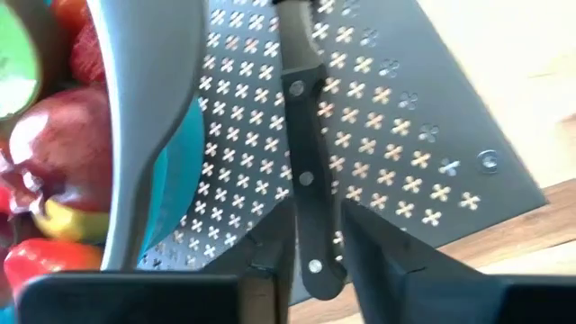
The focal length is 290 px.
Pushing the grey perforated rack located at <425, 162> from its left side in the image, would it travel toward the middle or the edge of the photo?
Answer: the edge
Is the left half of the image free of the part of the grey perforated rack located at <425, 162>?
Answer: yes
